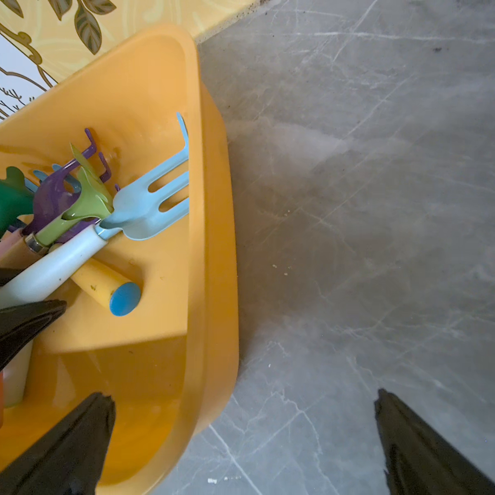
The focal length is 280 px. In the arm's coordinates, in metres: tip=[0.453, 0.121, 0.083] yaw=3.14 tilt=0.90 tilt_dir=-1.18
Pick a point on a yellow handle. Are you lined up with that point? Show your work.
Yellow handle: pixel (99, 281)
Going straight down, the gripper lands at: (291, 387)
Offset right in the picture ~ -0.135 m
Offset up in the picture ~ 0.065 m
Picture right, in the arm's axes = (cos(yaw), sin(yaw)) = (cos(3.14), sin(3.14)) = (-1.000, 0.002)
Picture up, in the arm's axes = (-sin(yaw), cos(yaw)) = (-0.002, -1.000)
Move = offset right * picture right + offset up * picture up = -0.135 * (-1.000, 0.002) + 0.065 * (-0.002, -1.000) = (0.135, -0.065) m
Target = tip + move = (0.453, 0.121) + (0.135, -0.065) = (0.588, 0.056) m
Distance to move = sqrt(0.135**2 + (-0.065)**2) = 0.150 m
Lined up (within 0.02 m)? 0.150 >= 0.02, so no
